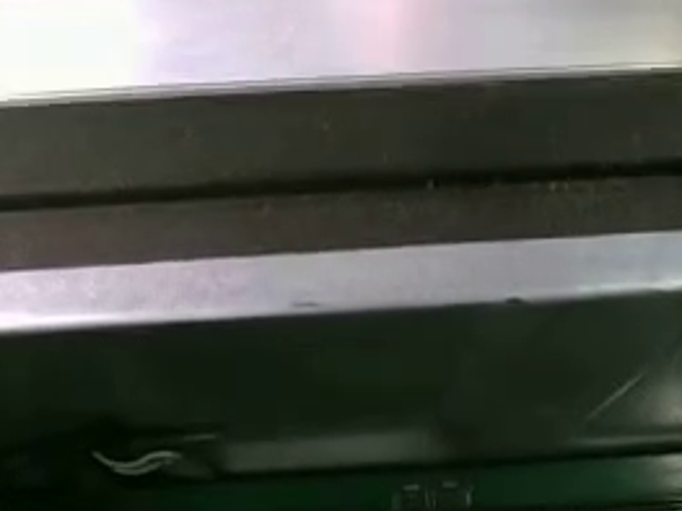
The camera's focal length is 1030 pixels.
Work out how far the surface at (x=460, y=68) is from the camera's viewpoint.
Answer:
28.0 cm
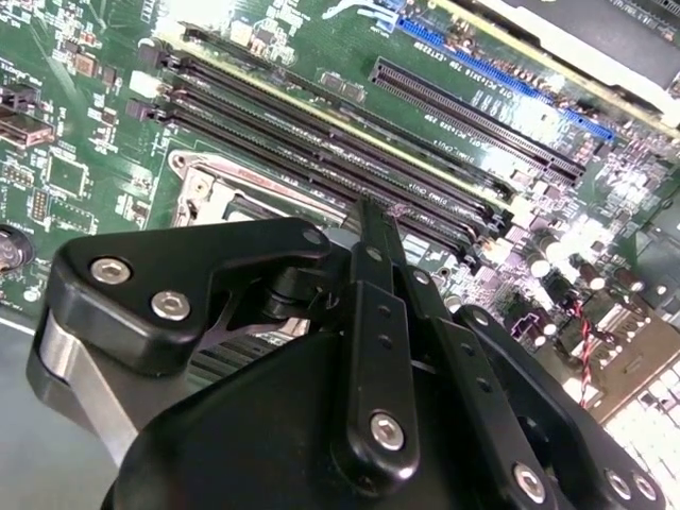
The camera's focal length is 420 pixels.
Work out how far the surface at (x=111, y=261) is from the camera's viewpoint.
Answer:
7.3 cm
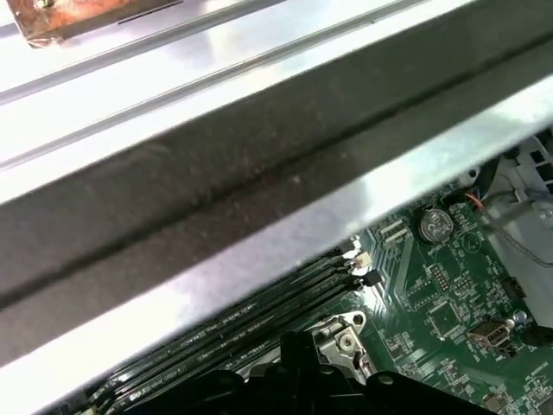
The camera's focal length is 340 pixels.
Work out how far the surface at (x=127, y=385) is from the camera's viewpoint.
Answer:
16.1 cm
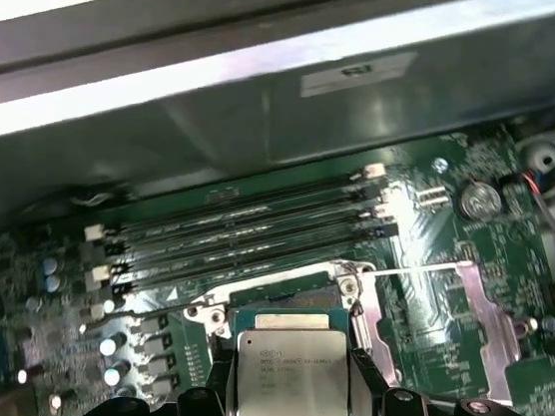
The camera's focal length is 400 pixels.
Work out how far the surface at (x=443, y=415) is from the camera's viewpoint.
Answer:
10.4 cm
